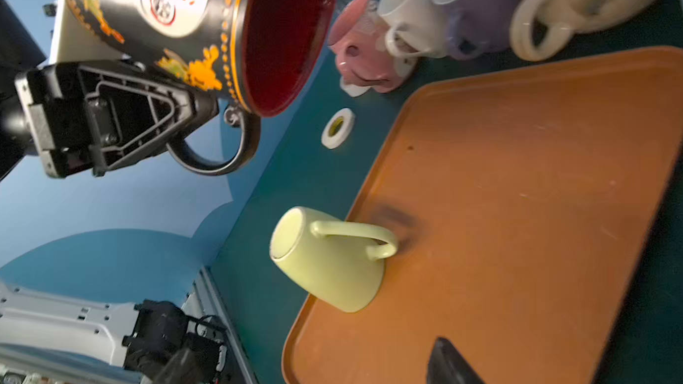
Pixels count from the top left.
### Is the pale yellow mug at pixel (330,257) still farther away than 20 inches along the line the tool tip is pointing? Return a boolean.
false

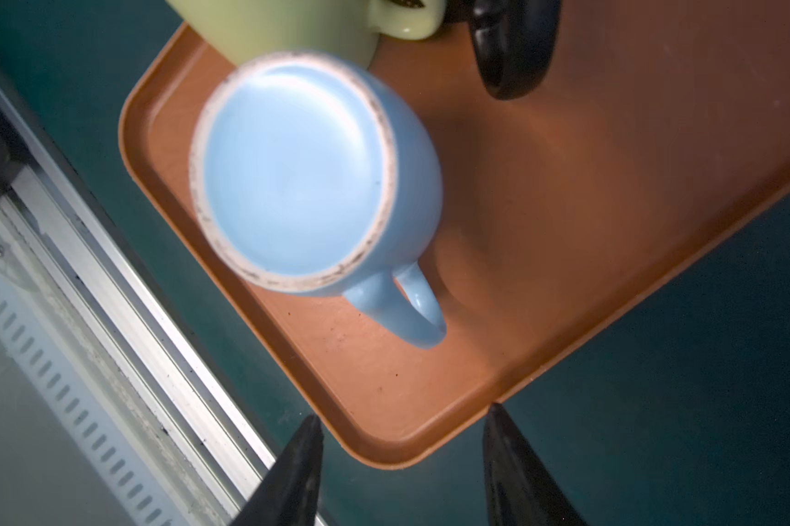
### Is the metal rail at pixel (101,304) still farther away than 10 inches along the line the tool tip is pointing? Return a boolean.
false

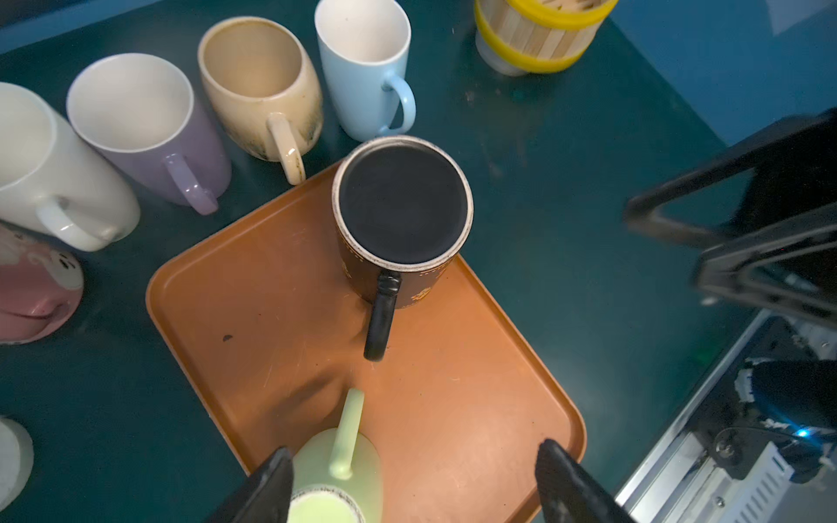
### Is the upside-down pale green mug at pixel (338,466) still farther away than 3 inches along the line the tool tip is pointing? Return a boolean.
false

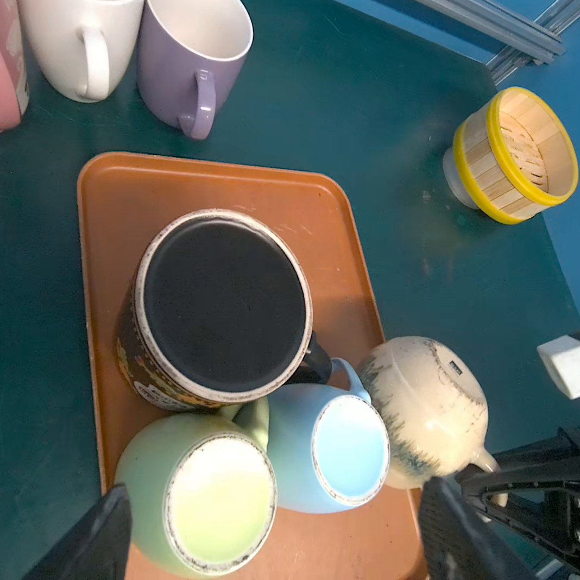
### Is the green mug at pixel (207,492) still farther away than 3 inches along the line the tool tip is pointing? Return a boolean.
false

